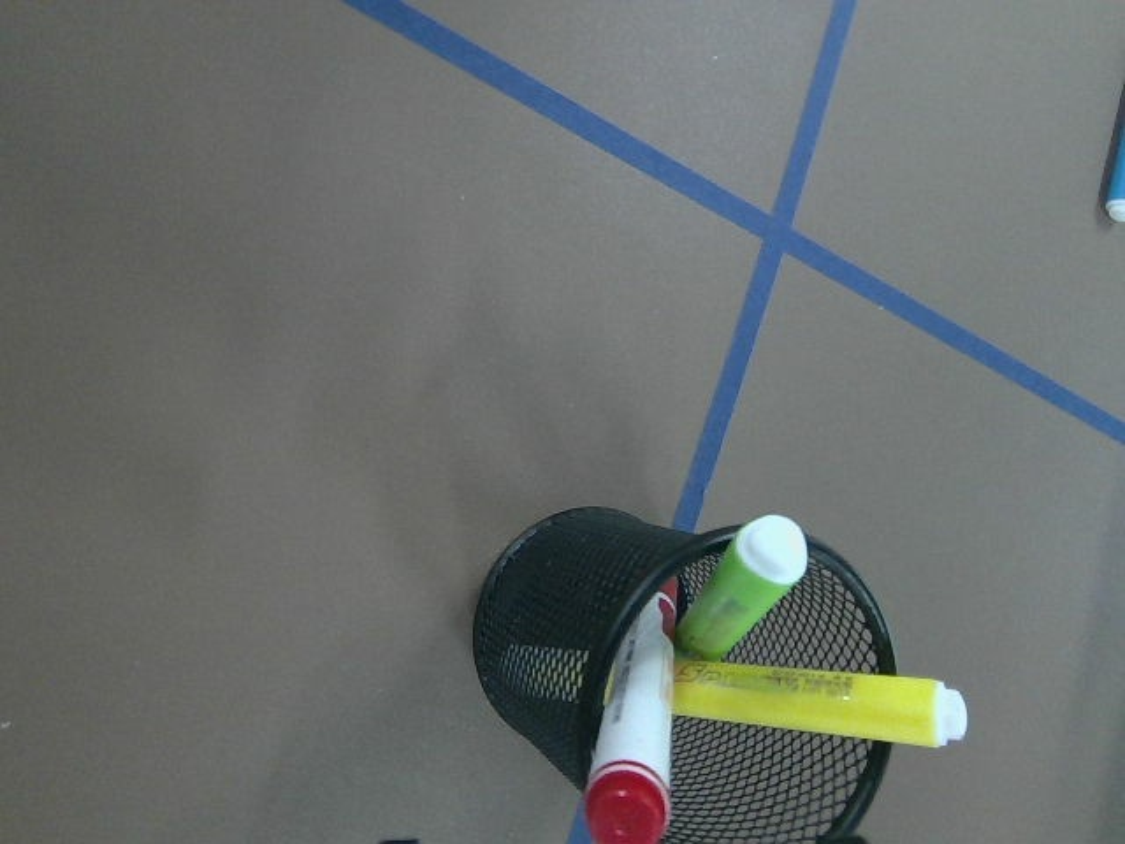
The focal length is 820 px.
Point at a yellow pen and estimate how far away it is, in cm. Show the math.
Position in the image: (907, 711)
Edge pixels: (816, 730), (823, 673)
Size in pixels = √((823 − 816)² + (730 − 673)²) = 57 px
Real size ≈ 1.4 cm
Distance = focal length × real size / size in pixels = 820 × 1.4 / 57 = 20.1 cm
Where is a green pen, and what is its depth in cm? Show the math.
Position in the image: (763, 561)
Edge pixels: (717, 567), (765, 613)
Size in pixels = √((765 − 717)² + (613 − 567)²) = 66 px
Real size ≈ 1.6 cm
Distance = focal length × real size / size in pixels = 820 × 1.6 / 66 = 19.9 cm
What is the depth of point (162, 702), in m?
0.232
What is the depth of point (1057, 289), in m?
0.379
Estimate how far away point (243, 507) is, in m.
0.242
